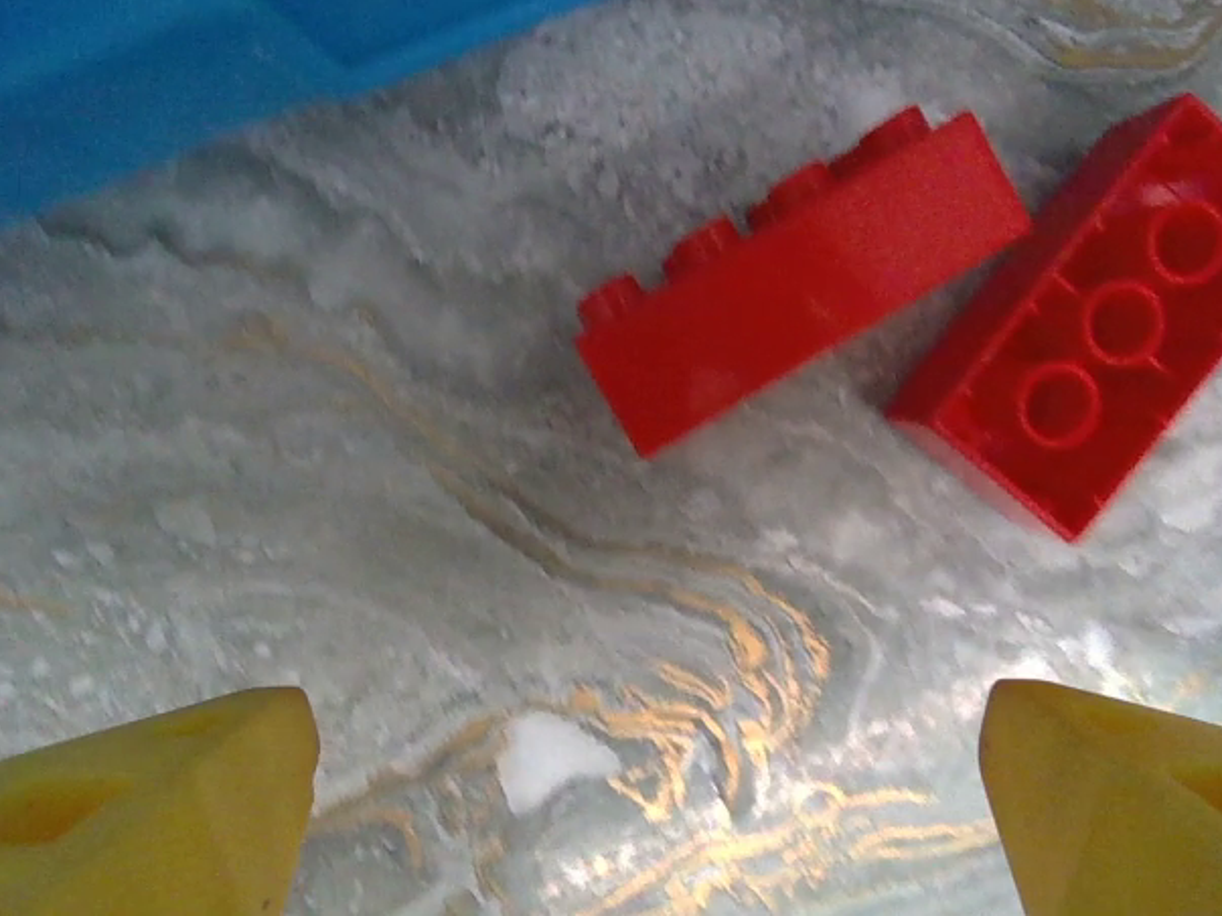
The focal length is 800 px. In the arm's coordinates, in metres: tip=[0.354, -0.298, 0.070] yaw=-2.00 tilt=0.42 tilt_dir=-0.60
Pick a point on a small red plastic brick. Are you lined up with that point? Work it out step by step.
Small red plastic brick: pixel (1073, 359)
Going straight down, the gripper lands at: (623, 618)
Error right in the picture ≈ 0.070 m
Error up in the picture ≈ 0.045 m
Picture right, in the arm's axes = (cos(yaw), sin(yaw)) = (cos(-2.00), sin(-2.00)) = (-0.416, -0.909)
Picture up, in the arm's axes = (-sin(yaw), cos(yaw)) = (0.909, -0.416)
Move = error right * picture right + error up * picture up = 0.070 * (-0.416, -0.909) + 0.045 * (0.909, -0.416) = (0.012, -0.082) m
New position = tip + move = (0.354, -0.298) + (0.012, -0.082) = (0.366, -0.380) m
Distance to move = sqrt(0.012^2 + (-0.082)^2) = 0.083 m
Lined up (within 0.02 m)? 0.083 >= 0.02, so no
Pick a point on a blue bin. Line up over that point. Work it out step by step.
Blue bin: pixel (122, 53)
Going straight down, the gripper lands at: (623, 618)
Error right in the picture ≈ -0.054 m
Error up in the picture ≈ 0.075 m
Picture right, in the arm's axes = (cos(yaw), sin(yaw)) = (cos(-2.00), sin(-2.00)) = (-0.416, -0.909)
Picture up, in the arm's axes = (-sin(yaw), cos(yaw)) = (0.909, -0.416)
Move = error right * picture right + error up * picture up = -0.054 * (-0.416, -0.909) + 0.075 * (0.909, -0.416) = (0.091, 0.018) m
New position = tip + move = (0.354, -0.298) + (0.091, 0.018) = (0.445, -0.280) m
Distance to move = sqrt(0.091^2 + 0.018^2) = 0.093 m
Lined up to begin with (within 0.02 m)? 0.093 >= 0.02, so no
